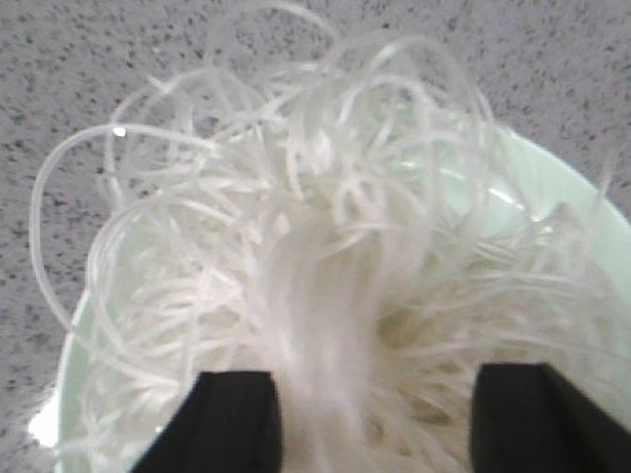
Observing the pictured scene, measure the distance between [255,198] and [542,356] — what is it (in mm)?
88

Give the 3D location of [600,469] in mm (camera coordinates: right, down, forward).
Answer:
(34, 28, 80)

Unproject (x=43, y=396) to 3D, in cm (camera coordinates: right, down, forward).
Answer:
(-8.5, 5.0, 21.9)

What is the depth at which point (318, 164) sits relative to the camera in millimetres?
162

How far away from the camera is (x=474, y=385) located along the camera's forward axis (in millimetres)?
104

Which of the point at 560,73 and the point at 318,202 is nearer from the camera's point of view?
the point at 318,202

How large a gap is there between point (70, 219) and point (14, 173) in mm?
27

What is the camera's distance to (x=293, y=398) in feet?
0.440

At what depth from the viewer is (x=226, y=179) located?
16.6cm

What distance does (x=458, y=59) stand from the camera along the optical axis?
24.5cm

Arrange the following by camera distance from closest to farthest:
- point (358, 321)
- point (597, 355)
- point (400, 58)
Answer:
1. point (358, 321)
2. point (597, 355)
3. point (400, 58)

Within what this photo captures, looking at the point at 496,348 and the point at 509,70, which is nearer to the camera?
the point at 496,348

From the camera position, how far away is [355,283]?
0.485 feet

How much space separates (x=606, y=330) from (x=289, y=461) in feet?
0.375

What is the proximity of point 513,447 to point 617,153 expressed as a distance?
172mm

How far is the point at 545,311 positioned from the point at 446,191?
0.045 m

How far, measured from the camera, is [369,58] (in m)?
0.245

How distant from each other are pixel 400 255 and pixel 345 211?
0.016 meters

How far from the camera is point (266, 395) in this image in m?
0.102

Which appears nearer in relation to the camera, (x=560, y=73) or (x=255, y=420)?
(x=255, y=420)

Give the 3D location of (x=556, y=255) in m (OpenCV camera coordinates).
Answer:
(0.074, 0.006, 0.205)

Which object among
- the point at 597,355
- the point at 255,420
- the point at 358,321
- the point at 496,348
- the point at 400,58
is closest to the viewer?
the point at 255,420

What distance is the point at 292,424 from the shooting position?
5.20 inches
